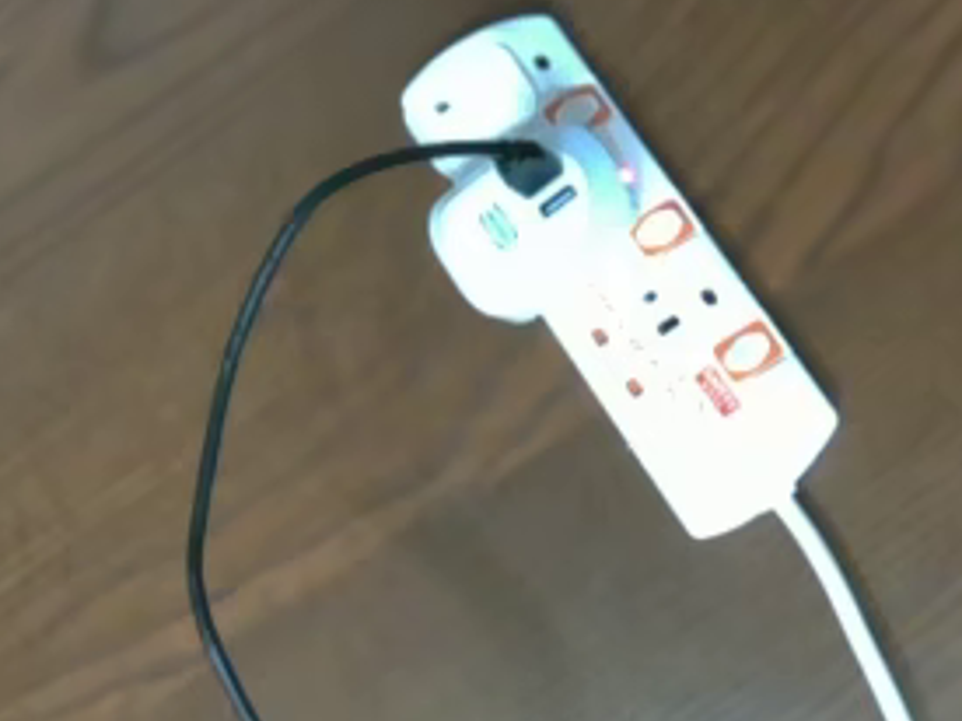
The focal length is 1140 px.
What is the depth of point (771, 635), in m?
0.410
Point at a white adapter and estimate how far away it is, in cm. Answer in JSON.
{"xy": [575, 246], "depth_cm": 38.2}
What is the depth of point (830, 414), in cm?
39.4
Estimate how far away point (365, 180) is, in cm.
46.5
